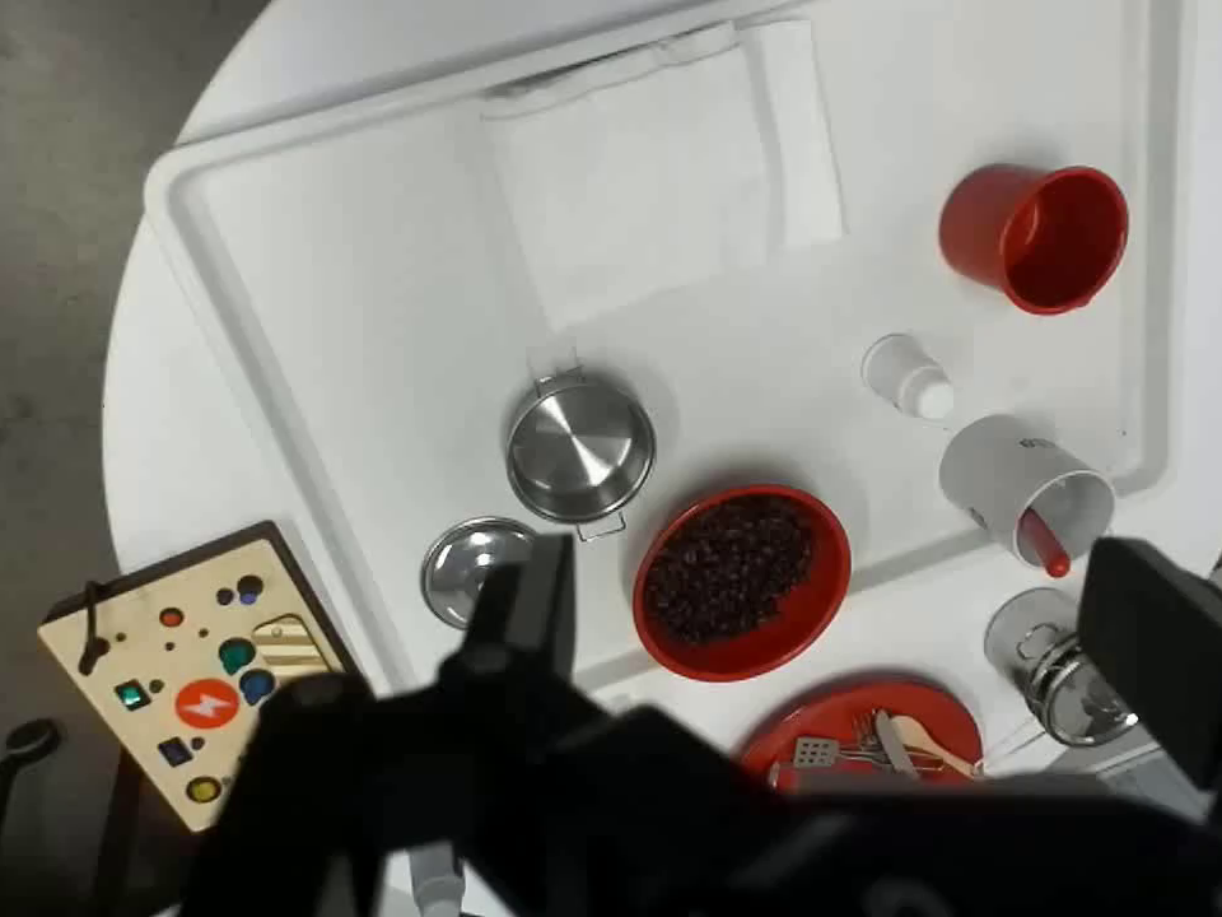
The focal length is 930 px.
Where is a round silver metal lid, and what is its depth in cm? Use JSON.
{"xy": [486, 543], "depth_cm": 64.9}
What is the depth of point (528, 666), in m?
0.114
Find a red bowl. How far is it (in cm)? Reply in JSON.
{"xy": [730, 660], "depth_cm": 70.5}
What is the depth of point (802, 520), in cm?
66.8
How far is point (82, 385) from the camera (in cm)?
121.2
